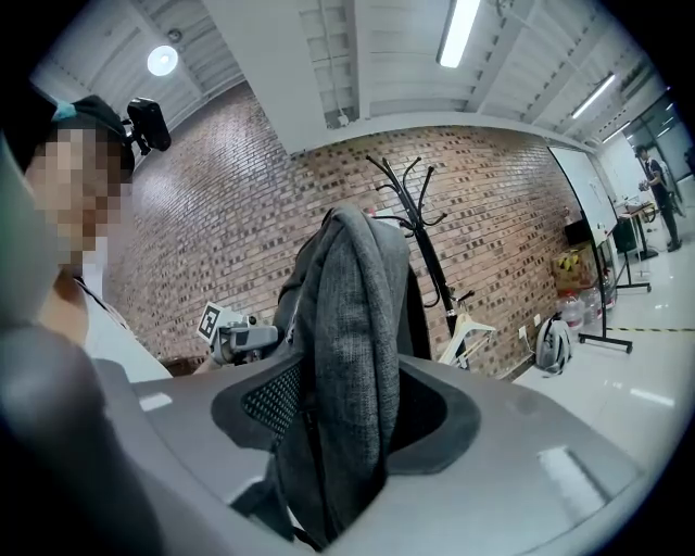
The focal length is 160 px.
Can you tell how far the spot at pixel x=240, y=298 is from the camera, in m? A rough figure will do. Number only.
1.15

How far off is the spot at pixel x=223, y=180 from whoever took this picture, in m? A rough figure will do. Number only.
1.28

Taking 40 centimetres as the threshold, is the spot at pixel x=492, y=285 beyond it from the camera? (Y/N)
Y

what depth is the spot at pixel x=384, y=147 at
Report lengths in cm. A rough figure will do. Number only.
118

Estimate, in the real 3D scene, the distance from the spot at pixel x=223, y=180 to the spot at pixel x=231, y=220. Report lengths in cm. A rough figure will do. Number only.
55

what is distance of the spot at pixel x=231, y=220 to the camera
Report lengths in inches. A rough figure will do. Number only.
48

